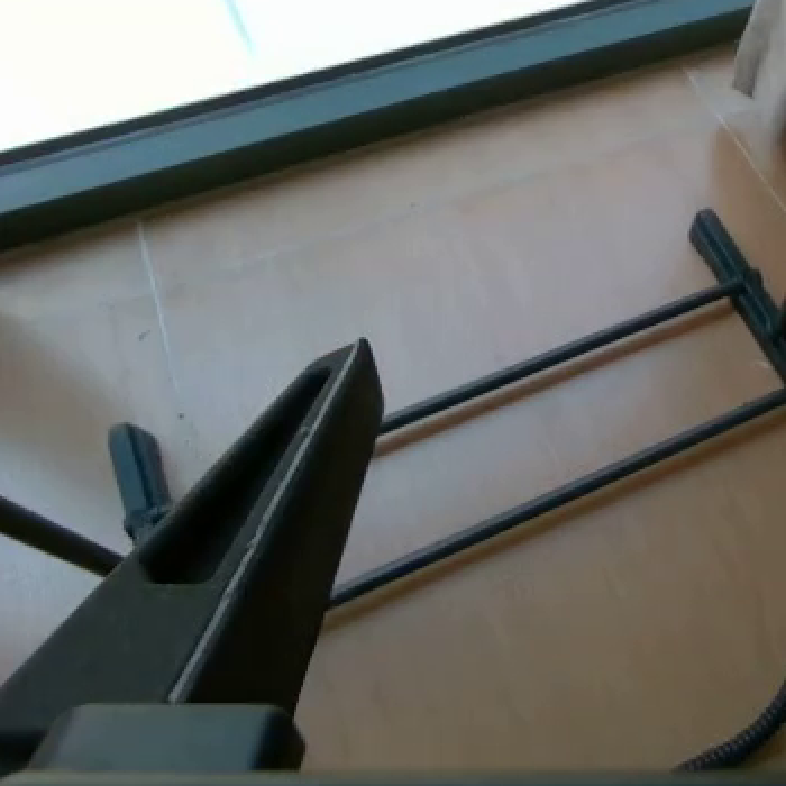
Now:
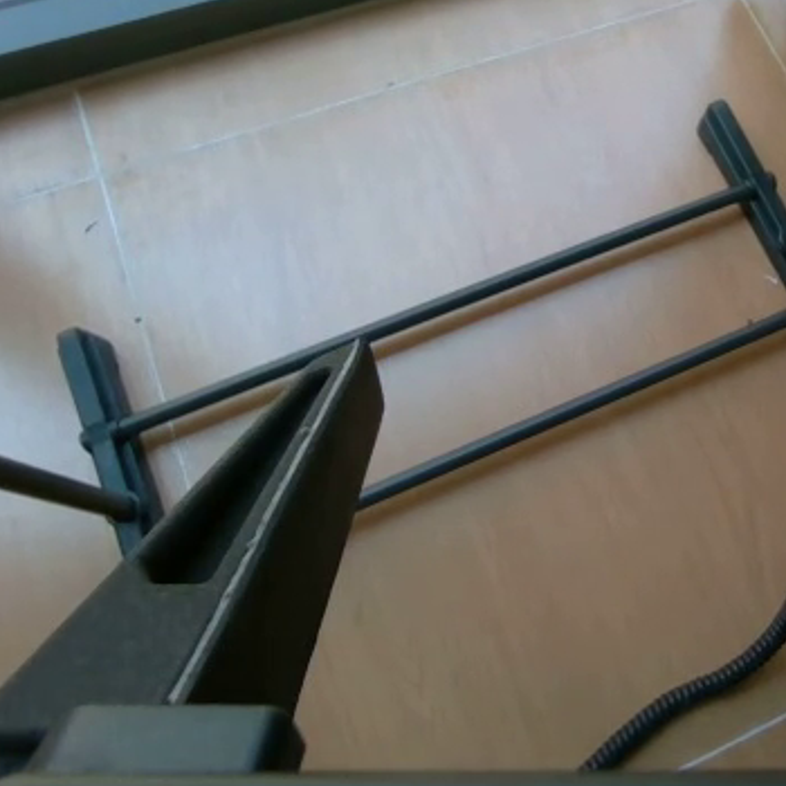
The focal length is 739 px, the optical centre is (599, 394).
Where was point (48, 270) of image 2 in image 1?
[103, 373]
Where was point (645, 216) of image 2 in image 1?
[643, 312]
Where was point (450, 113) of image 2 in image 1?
[465, 229]
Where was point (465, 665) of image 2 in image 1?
[480, 738]
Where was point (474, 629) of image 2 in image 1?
[489, 702]
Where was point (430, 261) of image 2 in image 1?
[447, 357]
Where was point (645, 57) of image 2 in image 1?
[639, 176]
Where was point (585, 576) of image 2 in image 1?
[595, 647]
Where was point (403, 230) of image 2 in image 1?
[422, 330]
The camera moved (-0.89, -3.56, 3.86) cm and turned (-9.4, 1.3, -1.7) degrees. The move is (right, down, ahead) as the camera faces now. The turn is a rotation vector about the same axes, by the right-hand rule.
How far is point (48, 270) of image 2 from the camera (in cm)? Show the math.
Same point in image 1: (103, 373)
Lens distortion: small
Without the rotation = (103, 373) rotated by (9.4, -1.3, 1.7) degrees = (71, 233)
Disparity in y = 233 − 270 = -37 px
Pixels from centre = 233 − 394 = -161 px
Depth = (focal length × move down − pixels from centre × move ahead) ÷ disparity = (739 × (-3.56) − (-161) × 3.86) ÷ (-37) = (-2630.84 − (-621.46)) ÷ (-37) = -2009.38 ÷ (-37) = 54.3 cm
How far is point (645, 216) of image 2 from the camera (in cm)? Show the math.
Same point in image 1: (643, 312)
Lens distortion: small
Without the rotation = (643, 312) rotated by (9.4, -1.3, 1.7) degrees = (632, 187)
Disparity in y = 187 − 216 = -29 px
Pixels from centre = 187 − 394 = -207 px
Depth = (focal length × move down − pixels from centre × move ahead) ÷ disparity = (739 × (-3.56) − (-207) × 3.86) ÷ (-29) = (-2630.84 − (-799.02)) ÷ (-29) = -1831.82 ÷ (-29) = 63.2 cm
